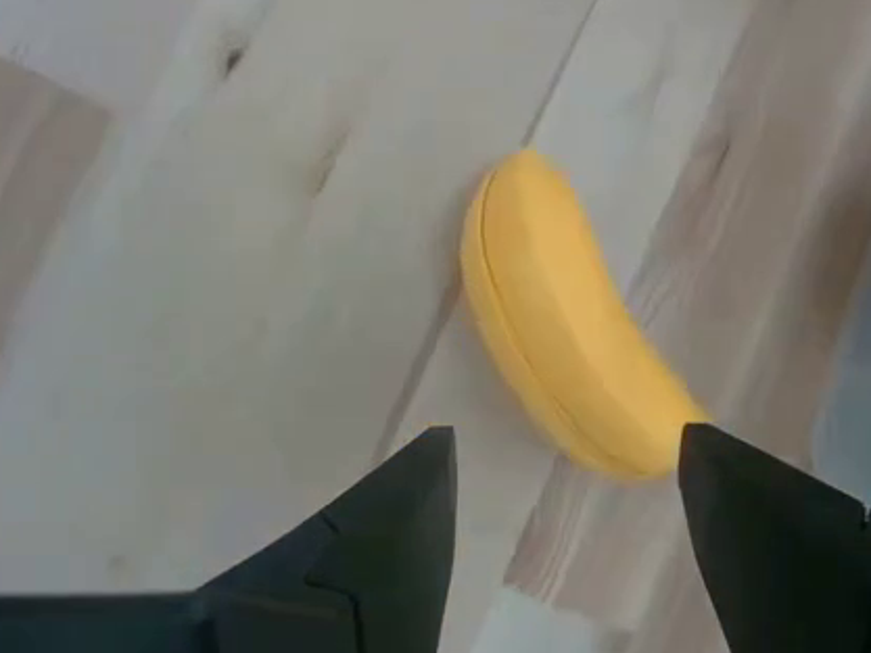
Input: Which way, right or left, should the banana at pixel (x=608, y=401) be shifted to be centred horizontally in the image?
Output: Left
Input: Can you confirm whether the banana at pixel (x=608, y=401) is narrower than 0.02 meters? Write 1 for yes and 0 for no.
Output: 0
